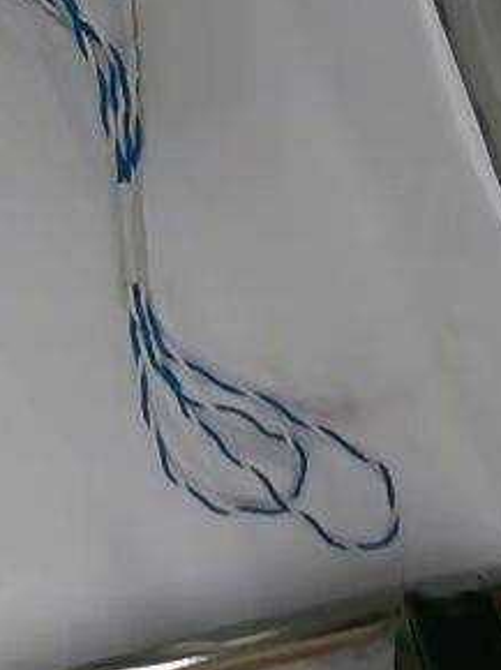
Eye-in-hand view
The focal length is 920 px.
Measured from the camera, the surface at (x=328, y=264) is eighteen centimetres away.
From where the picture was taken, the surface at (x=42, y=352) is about nineteen centimetres away.
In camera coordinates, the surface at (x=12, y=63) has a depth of seventeen centimetres.
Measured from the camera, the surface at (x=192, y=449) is twenty centimetres away.
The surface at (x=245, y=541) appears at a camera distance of twenty centimetres.
